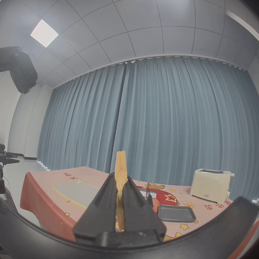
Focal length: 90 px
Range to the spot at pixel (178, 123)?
From the lens, the spot at pixel (178, 123) is about 111.8 centimetres away.
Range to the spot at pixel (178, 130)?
From the lens, the spot at pixel (178, 130) is about 110.2 centimetres away.
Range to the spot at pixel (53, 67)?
From the lens, the spot at pixel (53, 67) is about 157.6 centimetres away.
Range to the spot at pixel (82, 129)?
From the lens, the spot at pixel (82, 129) is about 157.3 centimetres away.
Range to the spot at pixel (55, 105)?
From the lens, the spot at pixel (55, 105) is about 214.4 centimetres away.
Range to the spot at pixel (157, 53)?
From the lens, the spot at pixel (157, 53) is about 143.2 centimetres away.
